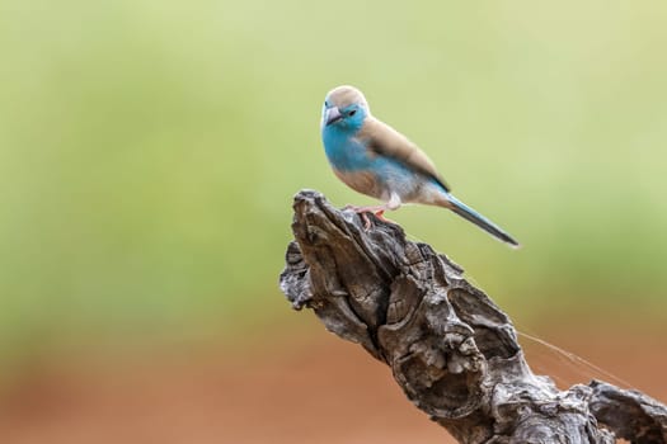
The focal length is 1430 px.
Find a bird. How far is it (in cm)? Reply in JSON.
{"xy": [386, 161], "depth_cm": 73.0}
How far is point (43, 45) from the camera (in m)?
0.929
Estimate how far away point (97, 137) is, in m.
0.926
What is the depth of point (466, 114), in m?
0.951
